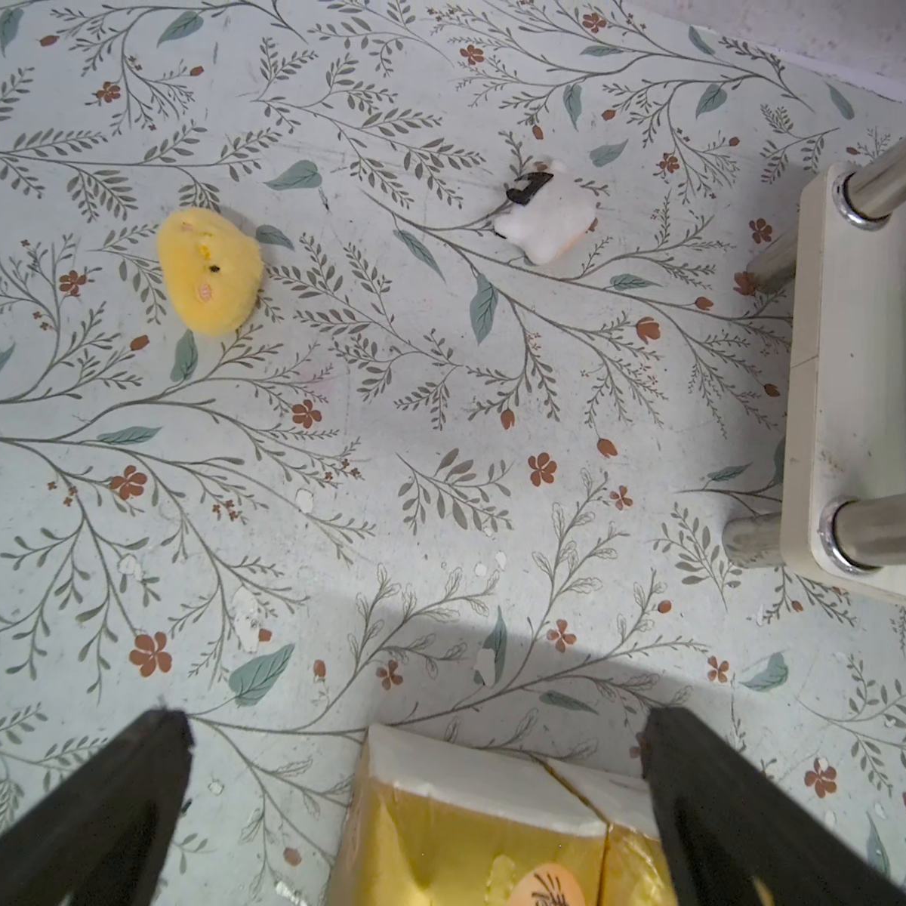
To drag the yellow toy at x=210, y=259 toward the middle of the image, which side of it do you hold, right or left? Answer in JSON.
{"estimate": "right"}
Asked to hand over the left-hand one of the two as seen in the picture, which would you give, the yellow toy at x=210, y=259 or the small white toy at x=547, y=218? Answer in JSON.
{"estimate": "the yellow toy"}
